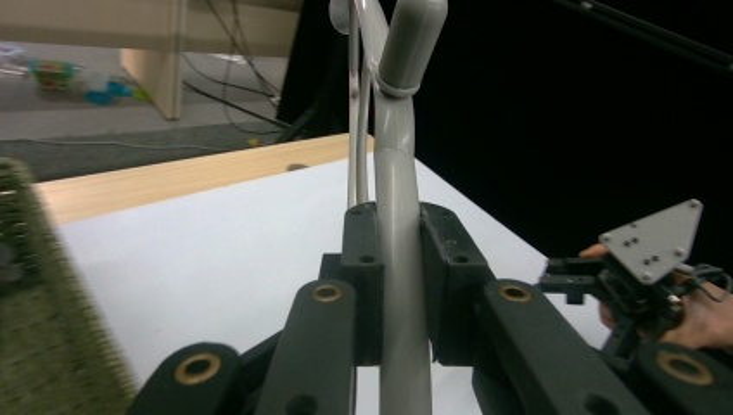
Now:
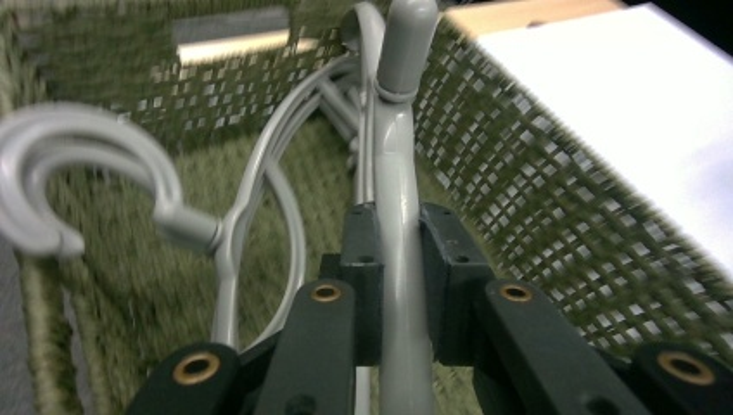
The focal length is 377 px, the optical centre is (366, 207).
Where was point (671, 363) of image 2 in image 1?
on the gripper
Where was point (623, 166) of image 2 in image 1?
hidden
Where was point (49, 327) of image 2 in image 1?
out of view
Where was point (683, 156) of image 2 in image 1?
hidden
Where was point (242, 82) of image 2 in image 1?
out of view
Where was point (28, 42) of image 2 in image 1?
out of view
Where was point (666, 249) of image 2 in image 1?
out of view
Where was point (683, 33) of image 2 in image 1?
[426, 170]
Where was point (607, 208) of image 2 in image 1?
out of view
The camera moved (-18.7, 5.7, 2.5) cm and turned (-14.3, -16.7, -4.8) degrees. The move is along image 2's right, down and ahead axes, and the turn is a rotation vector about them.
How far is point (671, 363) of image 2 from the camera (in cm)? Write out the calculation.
Same point in image 1: it moves with the camera, so can't triangulate
Estimated depth ≈ 5.7 cm
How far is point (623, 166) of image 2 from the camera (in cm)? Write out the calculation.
Same point in image 1: hidden, so can't triangulate
Estimated depth ≈ 39.8 cm
